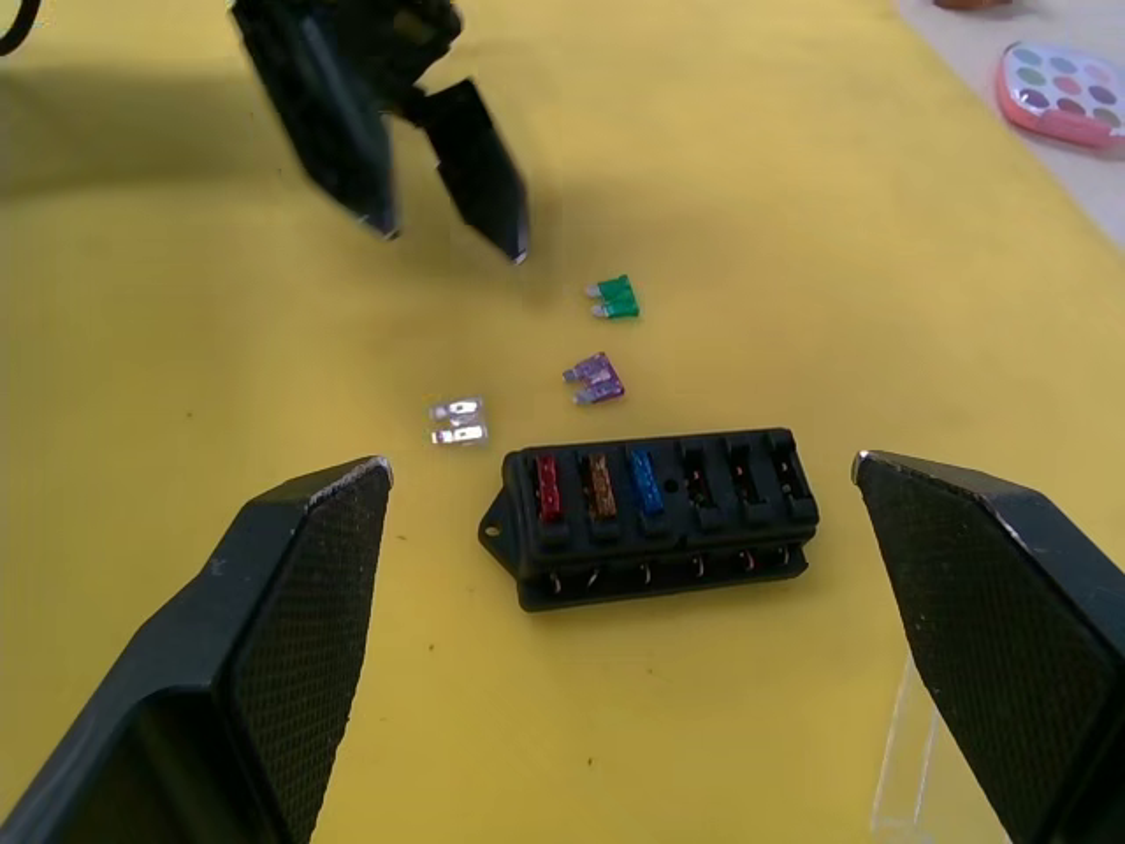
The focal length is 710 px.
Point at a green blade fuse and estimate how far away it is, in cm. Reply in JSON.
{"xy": [619, 303], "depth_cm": 27.1}
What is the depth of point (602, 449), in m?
0.211
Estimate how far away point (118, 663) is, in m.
0.058
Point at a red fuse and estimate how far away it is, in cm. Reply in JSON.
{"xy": [549, 496], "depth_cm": 19.5}
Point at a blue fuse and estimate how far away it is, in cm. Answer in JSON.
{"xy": [645, 487], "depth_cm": 20.1}
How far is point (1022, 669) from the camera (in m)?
0.069
